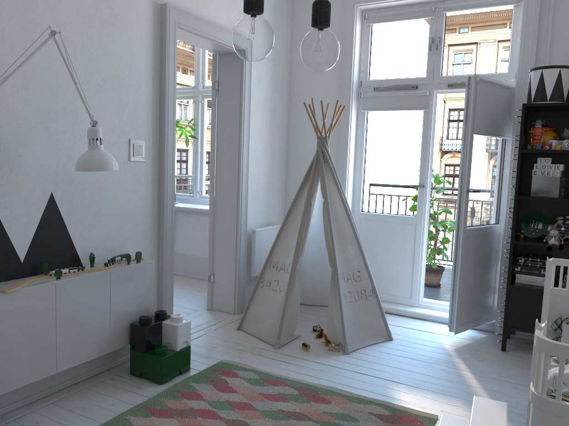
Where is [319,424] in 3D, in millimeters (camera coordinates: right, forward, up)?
(163, 2319, -976)

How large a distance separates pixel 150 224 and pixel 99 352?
0.84 metres

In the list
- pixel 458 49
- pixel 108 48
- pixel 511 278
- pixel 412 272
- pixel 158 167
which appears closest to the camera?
pixel 108 48

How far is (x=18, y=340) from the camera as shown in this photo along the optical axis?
2198 millimetres

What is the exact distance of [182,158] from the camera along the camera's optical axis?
563 cm

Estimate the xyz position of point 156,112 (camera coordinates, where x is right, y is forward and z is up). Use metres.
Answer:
(-0.79, 3.06, 0.65)

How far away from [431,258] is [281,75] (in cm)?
234

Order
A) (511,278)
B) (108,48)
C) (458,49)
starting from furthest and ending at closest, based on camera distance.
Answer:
1. (458,49)
2. (511,278)
3. (108,48)

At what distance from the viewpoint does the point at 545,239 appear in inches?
127

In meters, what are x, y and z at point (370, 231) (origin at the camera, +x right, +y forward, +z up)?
(0.76, 4.34, -0.13)

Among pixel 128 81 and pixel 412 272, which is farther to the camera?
pixel 412 272

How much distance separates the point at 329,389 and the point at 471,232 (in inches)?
62.0

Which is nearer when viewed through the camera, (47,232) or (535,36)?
(47,232)

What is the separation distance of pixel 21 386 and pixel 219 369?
41.4 inches

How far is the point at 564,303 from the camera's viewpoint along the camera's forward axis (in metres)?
2.39

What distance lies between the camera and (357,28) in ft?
13.6

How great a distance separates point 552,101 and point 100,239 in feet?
9.58

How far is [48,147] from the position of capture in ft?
8.01

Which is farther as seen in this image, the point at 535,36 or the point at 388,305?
the point at 388,305

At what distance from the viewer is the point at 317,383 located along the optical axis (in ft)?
9.12

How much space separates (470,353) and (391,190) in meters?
1.50

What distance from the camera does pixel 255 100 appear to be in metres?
4.02

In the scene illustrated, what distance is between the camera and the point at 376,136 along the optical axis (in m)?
4.26
